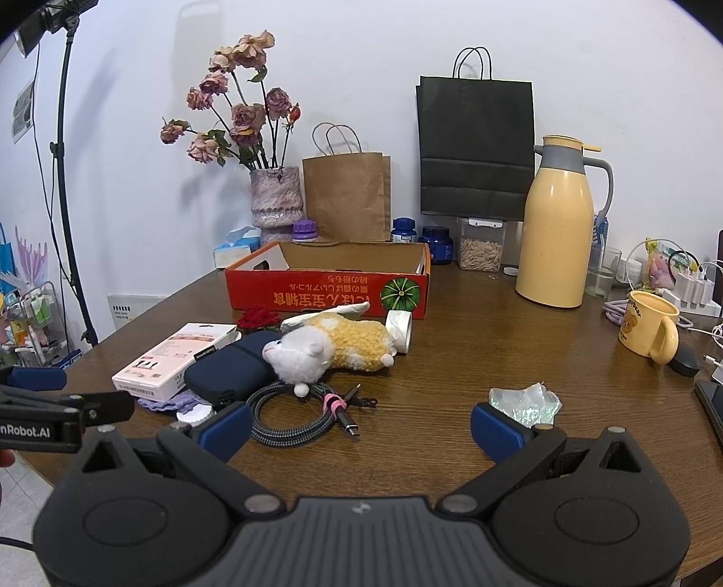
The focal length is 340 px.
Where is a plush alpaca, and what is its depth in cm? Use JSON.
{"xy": [327, 341], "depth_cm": 33.4}
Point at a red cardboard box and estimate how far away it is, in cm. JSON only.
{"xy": [284, 276], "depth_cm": 49.3}
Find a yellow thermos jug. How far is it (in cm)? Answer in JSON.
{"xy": [558, 207], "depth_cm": 47.0}
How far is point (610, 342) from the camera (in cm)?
41.6
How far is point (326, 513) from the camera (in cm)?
5.3
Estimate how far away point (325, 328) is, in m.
0.349
